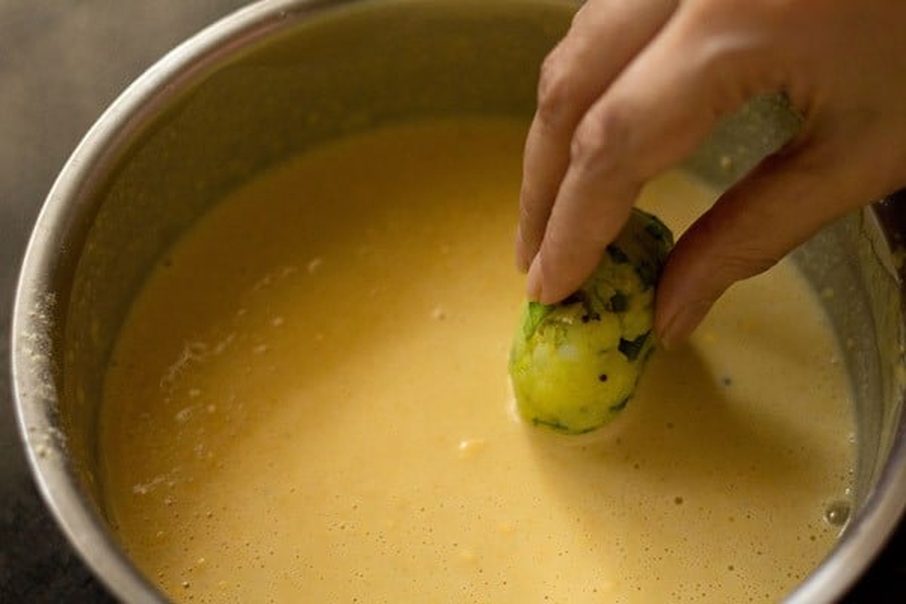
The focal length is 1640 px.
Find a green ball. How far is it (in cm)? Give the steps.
Pixel: (591, 335)
Endpoints: (539, 423), (660, 221)
Span in pixels = sqrt((660 - 539)**2 + (423 - 221)**2) = 235 px
True span ~ 5.2 cm
Depth = focal length * true span / span in pixels = 1640 * 5.2 / 235 = 36.3 cm
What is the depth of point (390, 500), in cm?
37.7
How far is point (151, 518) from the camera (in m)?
0.379
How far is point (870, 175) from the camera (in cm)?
31.4
